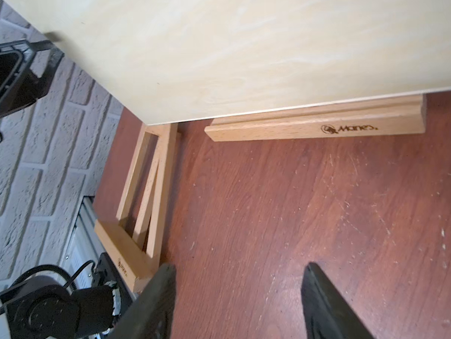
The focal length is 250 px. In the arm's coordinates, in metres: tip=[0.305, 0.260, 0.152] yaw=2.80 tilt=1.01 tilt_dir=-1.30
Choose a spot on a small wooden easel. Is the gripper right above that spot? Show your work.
Small wooden easel: pixel (136, 263)
Spot straight below the gripper: (364, 250)
Error right in the picture: about -0.291 m
Error up in the picture: about -0.035 m
Picture right, in the arm's axes = (cos(yaw), sin(yaw)) = (cos(2.80), sin(2.80)) = (-0.942, 0.335)
Picture up, in the arm's axes = (-sin(yaw), cos(yaw)) = (-0.335, -0.942)
Move = error right * picture right + error up * picture up = -0.291 * (-0.942, 0.335) + (-0.035) * (-0.335, -0.942) = (0.286, -0.065) m
Target = tip + move = (0.305, 0.260) + (0.286, -0.065) = (0.591, 0.195) m
Length of the move = sqrt(0.286^2 + (-0.065)^2) = 0.293 m
Lined up (within 0.02 m)? 0.293 >= 0.02, so no
